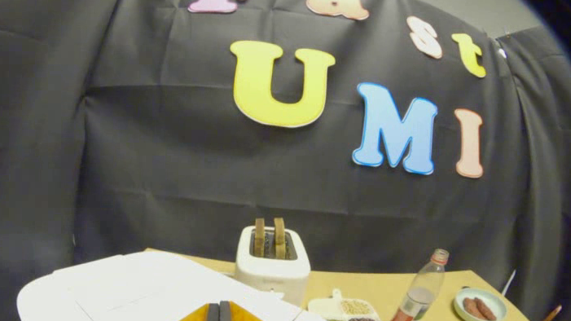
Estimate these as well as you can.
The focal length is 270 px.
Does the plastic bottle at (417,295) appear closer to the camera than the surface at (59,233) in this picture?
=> Yes
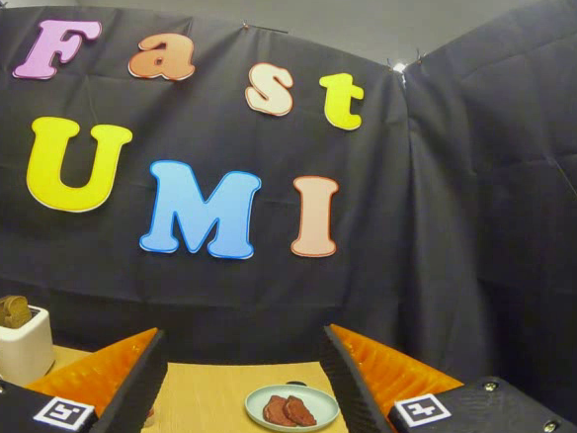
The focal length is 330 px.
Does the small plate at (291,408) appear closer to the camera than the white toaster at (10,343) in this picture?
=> No
